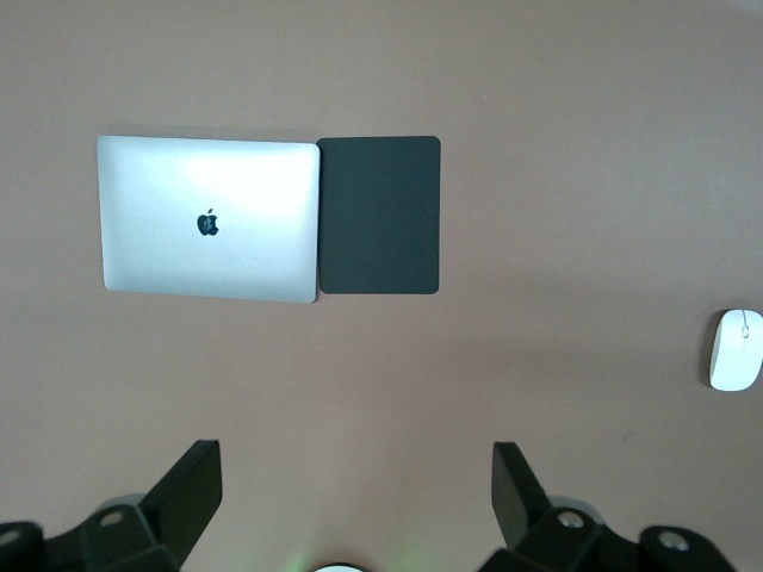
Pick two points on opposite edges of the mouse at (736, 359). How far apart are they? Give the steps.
True size ≈ 11.0 cm
Opposite edges: (736, 310), (736, 390)
Apparent size = 390 - 310 = 80 px
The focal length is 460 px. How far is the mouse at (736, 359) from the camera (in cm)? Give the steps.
Depth = focal length * true size / apparent size = 460 * 11.0 / 80 = 63.2 cm
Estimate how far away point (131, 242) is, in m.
0.638
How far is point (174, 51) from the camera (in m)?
0.599
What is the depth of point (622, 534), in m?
0.678
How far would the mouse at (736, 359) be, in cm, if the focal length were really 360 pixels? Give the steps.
Depth = focal length * true size / apparent size = 360 * 11.0 / 80 = 49.5 cm
